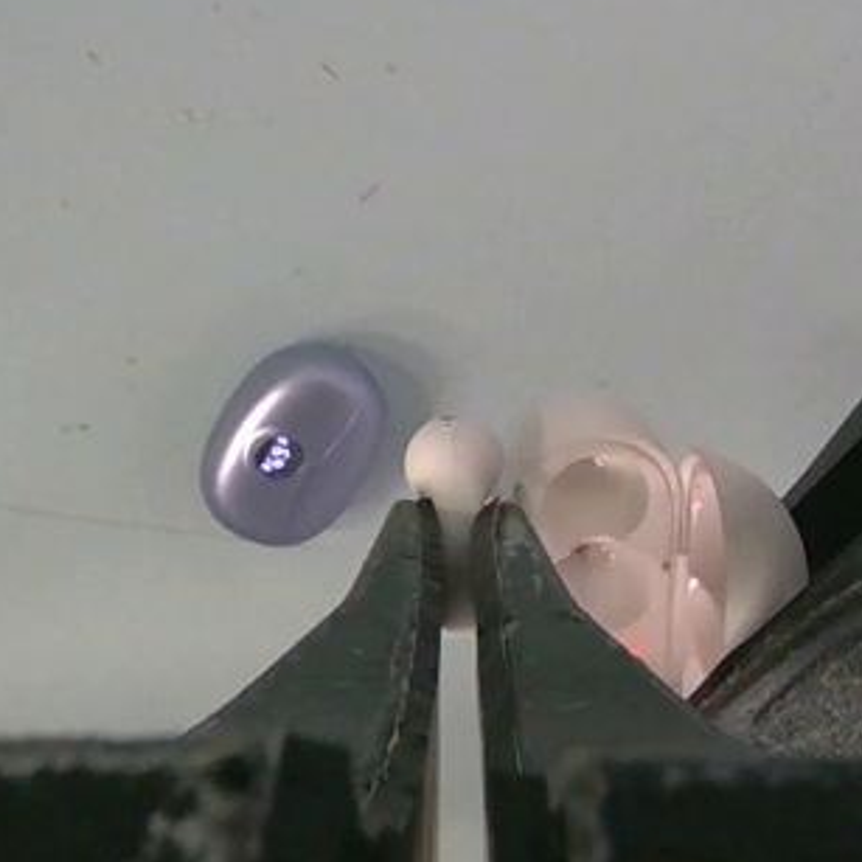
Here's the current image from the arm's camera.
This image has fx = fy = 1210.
Edge to edge, the purple case near column 296, row 439 spans 4.9 centimetres.
